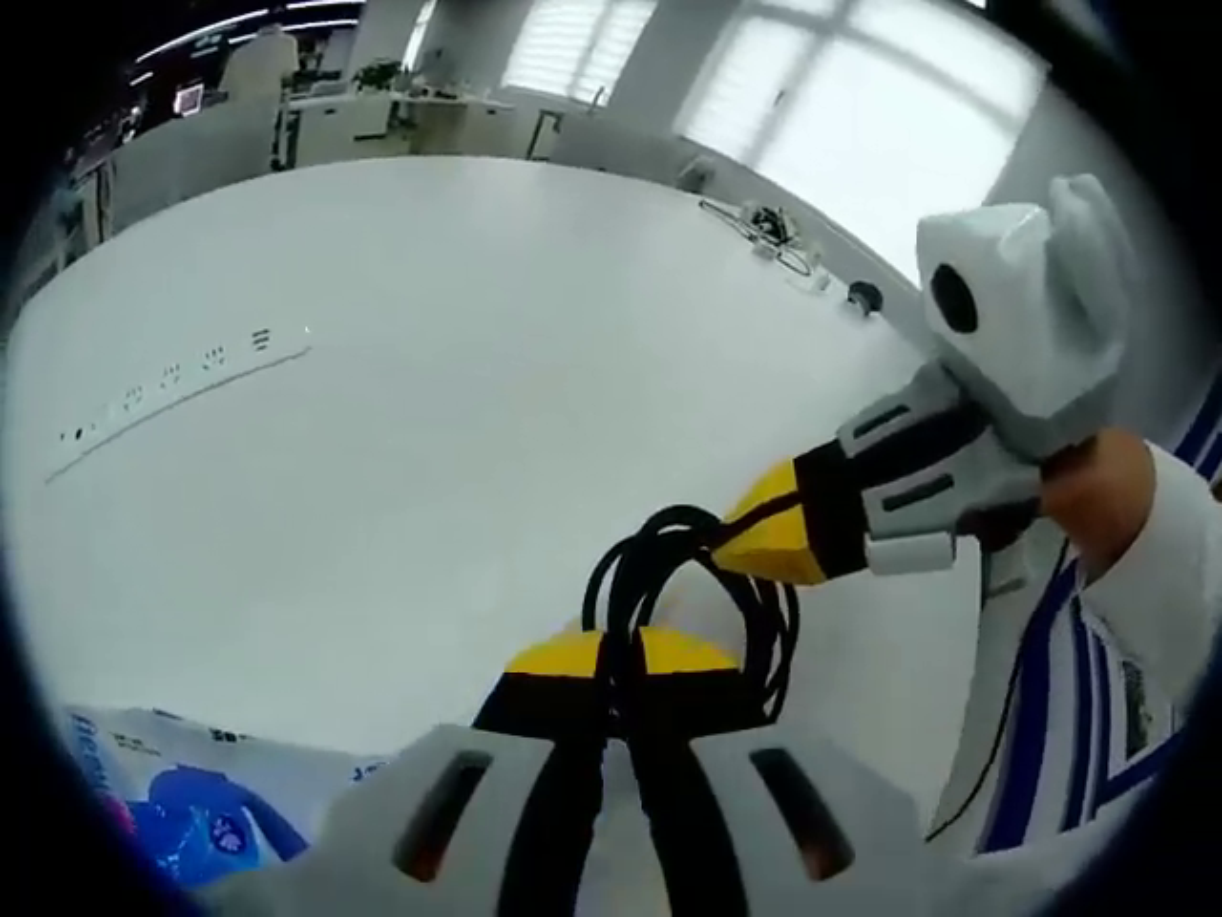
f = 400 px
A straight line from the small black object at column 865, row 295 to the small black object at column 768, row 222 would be 45.3 centimetres long.
